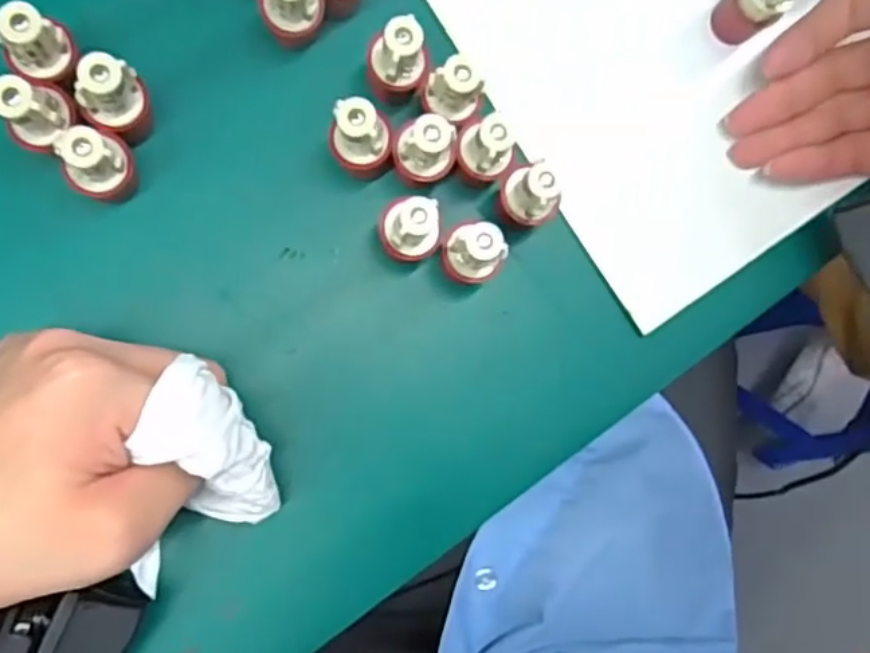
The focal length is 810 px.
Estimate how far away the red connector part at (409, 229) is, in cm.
30.7
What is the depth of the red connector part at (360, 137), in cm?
30.5
